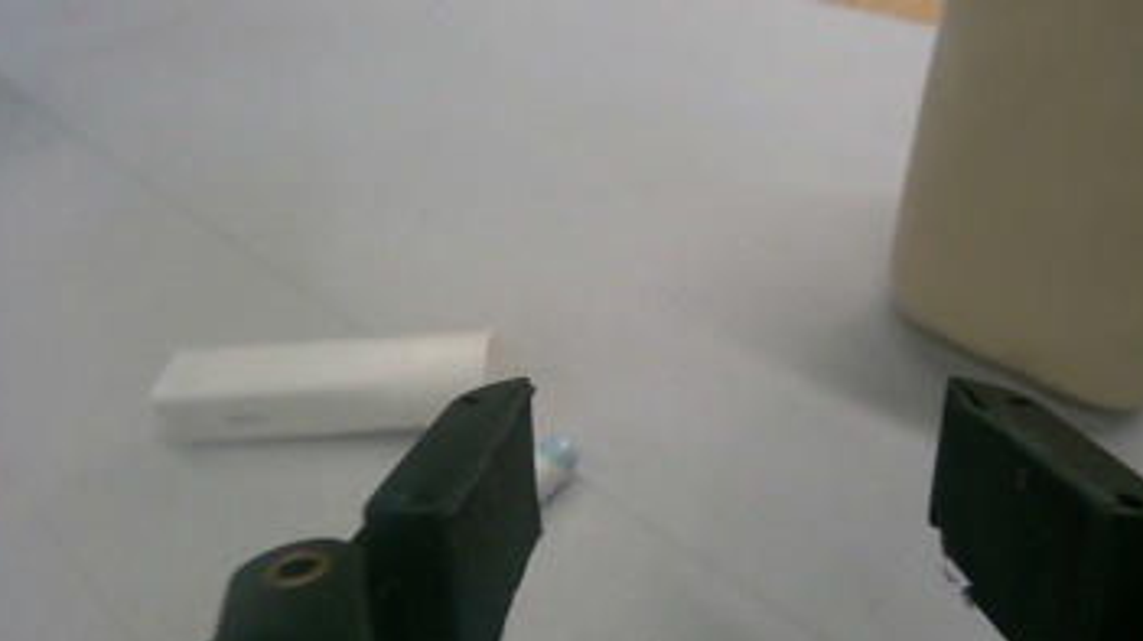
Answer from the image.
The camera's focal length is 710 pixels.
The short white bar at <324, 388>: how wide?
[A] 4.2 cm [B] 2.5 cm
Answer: B
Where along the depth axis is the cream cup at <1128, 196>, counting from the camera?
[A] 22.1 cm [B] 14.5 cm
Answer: B
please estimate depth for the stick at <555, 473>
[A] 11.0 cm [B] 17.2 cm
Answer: B
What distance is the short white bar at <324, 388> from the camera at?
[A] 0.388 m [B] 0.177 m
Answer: B
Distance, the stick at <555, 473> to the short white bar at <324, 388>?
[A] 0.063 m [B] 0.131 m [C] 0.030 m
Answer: A
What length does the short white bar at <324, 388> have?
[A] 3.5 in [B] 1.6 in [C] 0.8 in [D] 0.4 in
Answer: A
